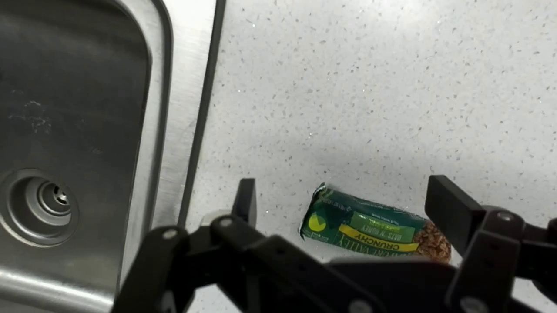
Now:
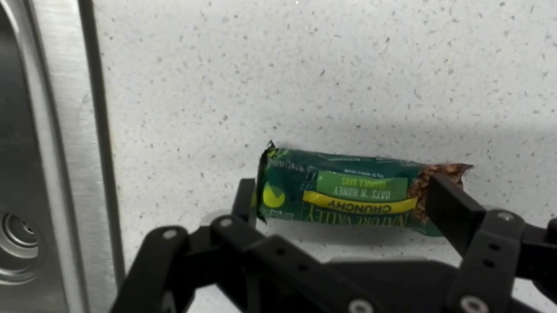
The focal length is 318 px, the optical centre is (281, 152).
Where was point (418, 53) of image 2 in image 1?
[438, 141]
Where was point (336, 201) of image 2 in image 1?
[361, 235]
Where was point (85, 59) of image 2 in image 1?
[200, 96]
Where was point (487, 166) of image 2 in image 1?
hidden
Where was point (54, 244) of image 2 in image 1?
[127, 225]
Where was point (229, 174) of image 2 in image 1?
[282, 199]
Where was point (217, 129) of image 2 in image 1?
[282, 164]
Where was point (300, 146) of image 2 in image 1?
[340, 189]
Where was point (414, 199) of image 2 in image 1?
[416, 244]
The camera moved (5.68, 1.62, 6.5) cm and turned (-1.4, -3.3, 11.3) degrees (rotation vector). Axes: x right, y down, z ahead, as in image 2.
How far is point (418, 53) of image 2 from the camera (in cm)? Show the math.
Match in image 1: (438, 141)
Lens distortion: small
Without the rotation = (438, 141) rotated by (1.4, 3.3, -11.3) degrees = (456, 99)
Parallax in y = 99 - 53 = 46 px
Pixels from centre = 99 - 152 = -53 px
Depth = (focal length * move down - pixels from centre * move ahead) / parallax = (318 * 1.62 - (-53) * 6.5) / 46 = (515.16 - (-344.5)) / 46 = 859.66 / 46 = 18.7 cm
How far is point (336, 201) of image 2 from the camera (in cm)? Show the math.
Match in image 1: (361, 235)
Lens distortion: small
Without the rotation = (361, 235) rotated by (1.4, 3.3, -11.3) degrees = (394, 209)
Parallax in x = 394 - 336 = 58 px
Pixels from centre = 394 - 281 = 113 px
Depth = (focal length * move right - pixels from centre * move ahead) / parallax = (318 * 5.68 - 113 * 6.5) / 58 = (1806.24 - 734.5) / 58 = 1071.74 / 58 = 18.5 cm
